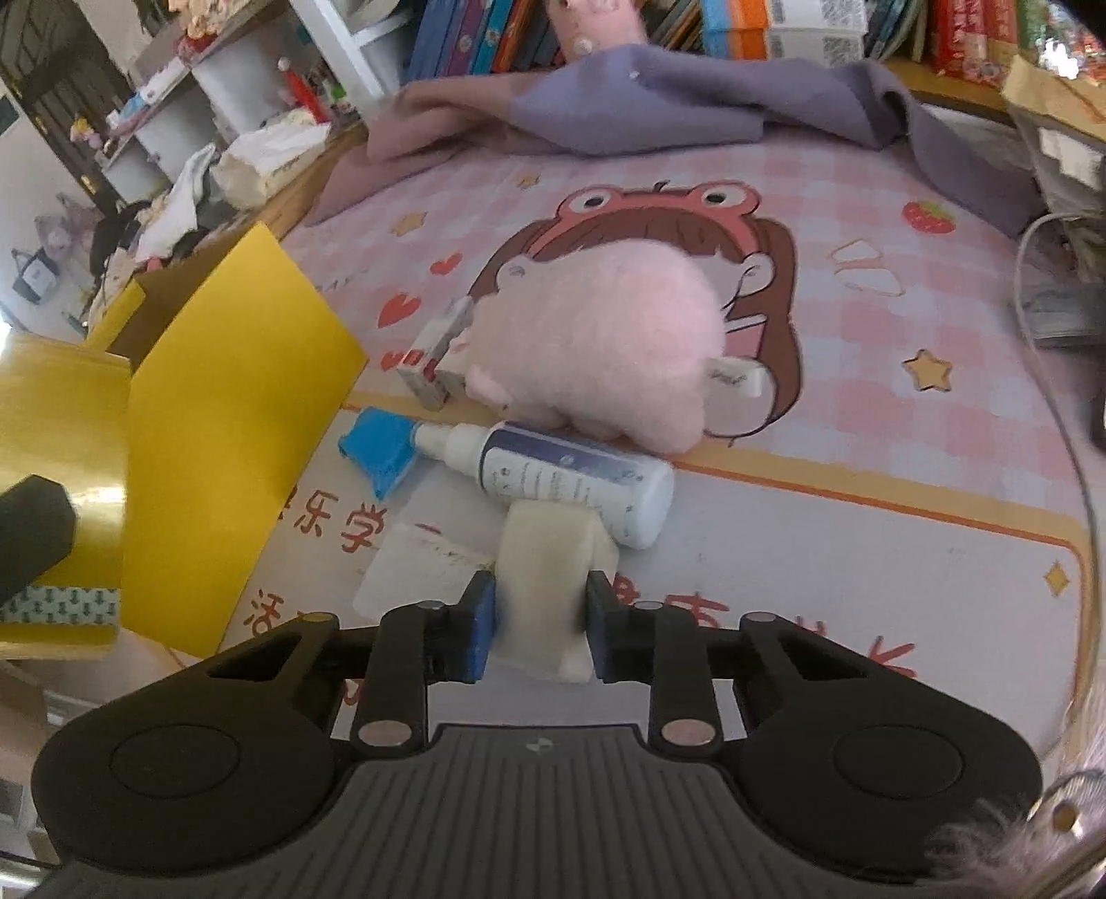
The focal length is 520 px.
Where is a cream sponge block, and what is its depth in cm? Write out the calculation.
Position in the image: (551, 544)
Endpoints: (531, 674), (570, 504)
Apparent size = √((570 − 531)² + (674 − 504)²) = 174 px
Real size ≈ 4.7 cm
Depth = focal length × real size / apparent size = 520 × 4.7 / 174 = 14.0 cm
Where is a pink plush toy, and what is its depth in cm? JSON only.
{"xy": [605, 338], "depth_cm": 17.2}
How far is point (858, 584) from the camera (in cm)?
15.4
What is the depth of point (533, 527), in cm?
14.1
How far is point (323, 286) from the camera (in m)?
0.40
